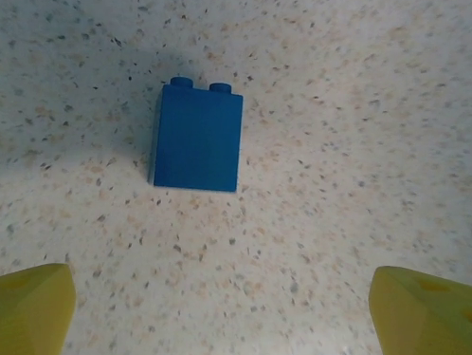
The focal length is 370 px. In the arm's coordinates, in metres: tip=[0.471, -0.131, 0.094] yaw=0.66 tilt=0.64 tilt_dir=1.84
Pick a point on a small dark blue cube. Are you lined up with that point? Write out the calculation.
Small dark blue cube: pixel (198, 132)
Where the gripper would land if lowered straight down: (176, 242)
Gap right in the image ≈ 0.002 m
Gap up in the image ≈ 0.045 m
Image right, in the arm's axes = (cos(yaw), sin(yaw)) = (cos(0.66), sin(0.66)) = (0.790, 0.613)
Image up, in the arm's axes = (-sin(yaw), cos(yaw)) = (-0.613, 0.790)
Move = gap right · image right + gap up · image up = 0.002 · (0.790, 0.613) + 0.045 · (-0.613, 0.790) = (-0.026, 0.037) m
New position = tip + move = (0.471, -0.131) + (-0.026, 0.037) = (0.445, -0.094) m
Distance to move = √((-0.026)² + 0.037²) = 0.045 m
Lined up (within 0.02 m)? 0.045 ≥ 0.02, so no
